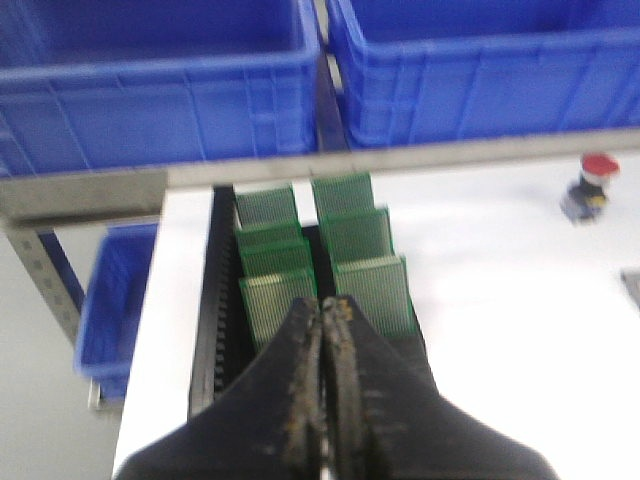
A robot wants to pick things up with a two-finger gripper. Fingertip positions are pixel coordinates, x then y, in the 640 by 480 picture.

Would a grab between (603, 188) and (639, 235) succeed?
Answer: No

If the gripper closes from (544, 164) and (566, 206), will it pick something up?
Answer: No

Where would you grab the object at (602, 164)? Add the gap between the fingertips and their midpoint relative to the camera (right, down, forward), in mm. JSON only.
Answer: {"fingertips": [[563, 177], [621, 195]], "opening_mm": 60, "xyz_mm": [299, -35, 546]}

